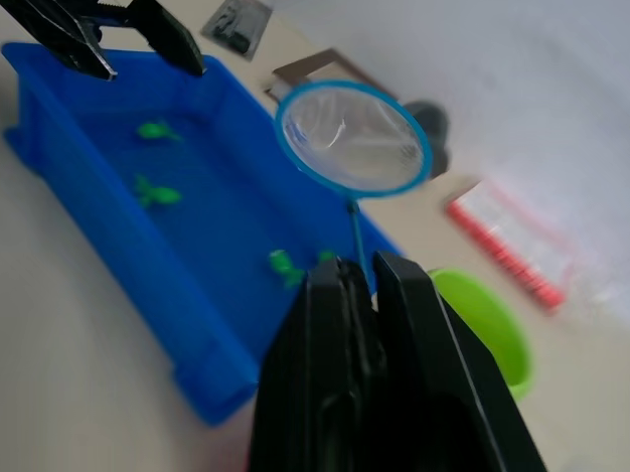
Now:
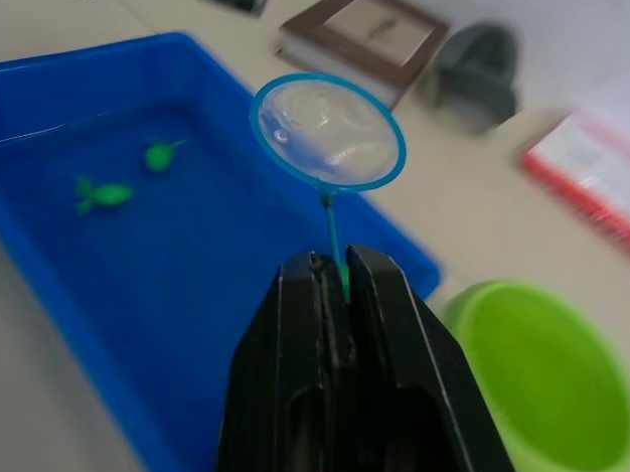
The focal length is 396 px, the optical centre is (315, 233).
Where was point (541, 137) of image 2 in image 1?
[461, 193]
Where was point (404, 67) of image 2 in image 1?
hidden
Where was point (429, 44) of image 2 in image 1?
hidden
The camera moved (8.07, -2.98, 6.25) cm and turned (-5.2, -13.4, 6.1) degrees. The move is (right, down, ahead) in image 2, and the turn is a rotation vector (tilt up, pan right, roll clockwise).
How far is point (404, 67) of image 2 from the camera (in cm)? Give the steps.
Match in image 1: hidden, so can't triangulate
Depth by eye: about 46.8 cm
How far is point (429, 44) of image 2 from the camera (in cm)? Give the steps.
Match in image 1: hidden, so can't triangulate
Depth by eye: about 52.7 cm
